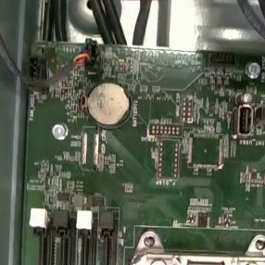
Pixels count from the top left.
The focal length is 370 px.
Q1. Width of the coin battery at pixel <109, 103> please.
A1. 2.0 centimetres

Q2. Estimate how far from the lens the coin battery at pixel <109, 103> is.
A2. 17.6 centimetres

